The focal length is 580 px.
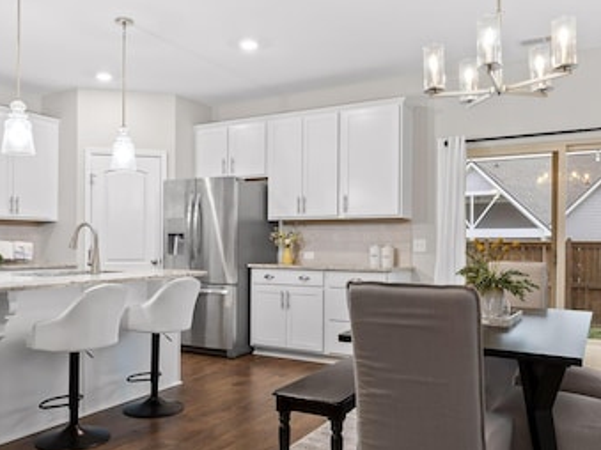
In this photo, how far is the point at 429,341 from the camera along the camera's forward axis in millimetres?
1629

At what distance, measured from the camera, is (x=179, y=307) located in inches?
144

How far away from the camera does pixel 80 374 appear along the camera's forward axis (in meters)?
3.58

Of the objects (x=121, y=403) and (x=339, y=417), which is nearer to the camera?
(x=339, y=417)

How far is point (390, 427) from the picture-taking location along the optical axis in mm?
1731

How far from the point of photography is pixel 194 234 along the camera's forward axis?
18.8ft

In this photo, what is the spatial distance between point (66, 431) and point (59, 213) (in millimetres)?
3308

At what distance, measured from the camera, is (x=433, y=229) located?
5.39 m

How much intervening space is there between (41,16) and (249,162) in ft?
8.14

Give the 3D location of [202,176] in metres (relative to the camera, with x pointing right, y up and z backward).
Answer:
(-1.06, 0.52, -6.29)

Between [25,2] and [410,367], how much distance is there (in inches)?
139

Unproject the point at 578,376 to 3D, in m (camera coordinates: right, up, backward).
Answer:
(1.25, -0.69, -2.66)

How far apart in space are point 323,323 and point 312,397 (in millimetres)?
2900

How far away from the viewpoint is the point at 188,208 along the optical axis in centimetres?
578

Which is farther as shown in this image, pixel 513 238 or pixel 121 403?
pixel 513 238

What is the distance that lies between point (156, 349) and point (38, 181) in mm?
2900

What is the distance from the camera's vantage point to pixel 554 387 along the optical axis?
6.29 feet

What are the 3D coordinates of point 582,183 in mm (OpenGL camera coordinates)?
(2828, 411, -5988)

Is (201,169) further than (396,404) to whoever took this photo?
Yes

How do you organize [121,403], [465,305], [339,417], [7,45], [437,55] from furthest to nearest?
1. [7,45]
2. [121,403]
3. [437,55]
4. [339,417]
5. [465,305]

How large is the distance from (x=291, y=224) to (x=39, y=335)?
3.41 meters

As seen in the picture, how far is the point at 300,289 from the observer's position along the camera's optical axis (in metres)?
5.42

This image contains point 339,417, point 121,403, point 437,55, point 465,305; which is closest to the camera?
point 465,305
